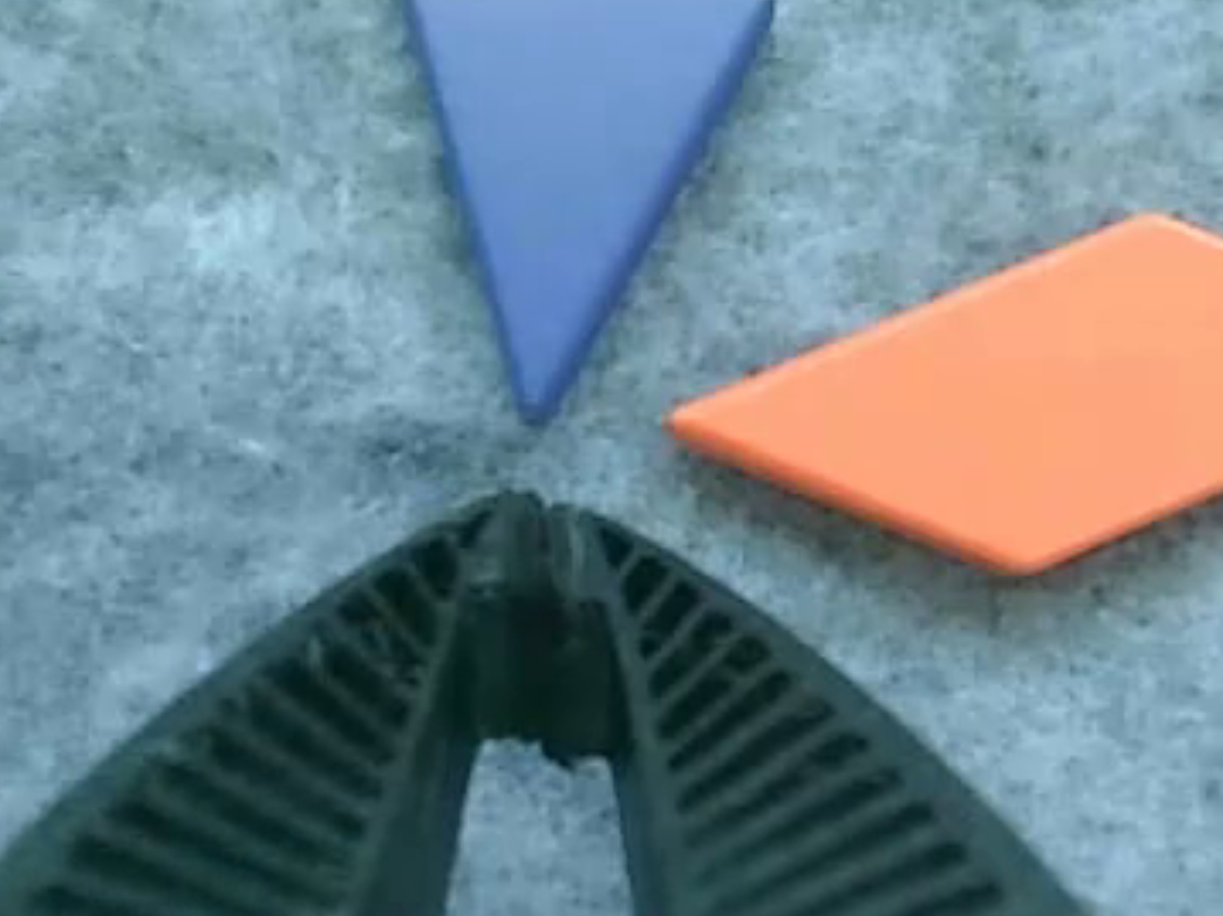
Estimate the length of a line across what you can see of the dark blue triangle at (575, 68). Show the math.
True span ≈ 3.3 cm
Edges: (433, 108), (771, 14)
Span in pixels = √((771 - 433)² + (108 - 14)²) = 351 px
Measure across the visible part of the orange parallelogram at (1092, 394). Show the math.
True span ≈ 2.5 cm
Edges: (1034, 255), (1148, 525)
Span in pixels = √((1148 - 1034)² + (525 - 255)²) = 293 px
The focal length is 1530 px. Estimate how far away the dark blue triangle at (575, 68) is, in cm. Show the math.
Depth = focal length × true span / span in pixels = 1530 × 3.3 / 351 = 14.4 cm
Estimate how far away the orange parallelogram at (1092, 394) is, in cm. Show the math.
Depth = focal length × true span / span in pixels = 1530 × 2.5 / 293 = 13.1 cm
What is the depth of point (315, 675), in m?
0.102
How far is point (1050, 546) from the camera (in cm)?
13.1
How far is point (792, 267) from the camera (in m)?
0.146
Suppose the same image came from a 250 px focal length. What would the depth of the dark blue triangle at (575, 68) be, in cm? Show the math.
Depth = focal length × true span / span in pixels = 250 × 3.3 / 351 = 2.4 cm
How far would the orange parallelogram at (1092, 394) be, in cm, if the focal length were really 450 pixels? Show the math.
Depth = focal length × true span / span in pixels = 450 × 2.5 / 293 = 3.8 cm
